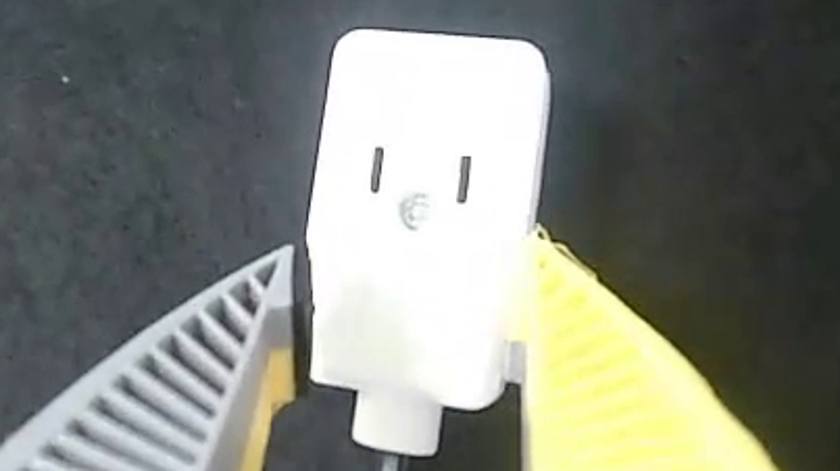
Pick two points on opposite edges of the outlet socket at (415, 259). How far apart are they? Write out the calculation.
Real size ≈ 5.6 cm
Opposite edges: (387, 450), (448, 36)
Size in the image = √((448 - 387)² + (450 - 36)²) = 418 px
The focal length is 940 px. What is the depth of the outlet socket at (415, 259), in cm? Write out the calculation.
Depth = focal length · real size / size in the image = 940 · 5.6 / 418 = 12.6 cm
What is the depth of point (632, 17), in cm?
15.7
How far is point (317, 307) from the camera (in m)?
0.127
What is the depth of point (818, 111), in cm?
14.9
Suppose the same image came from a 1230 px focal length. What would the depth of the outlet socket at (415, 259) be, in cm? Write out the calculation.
Depth = focal length · real size / size in the image = 1230 · 5.6 / 418 = 16.5 cm
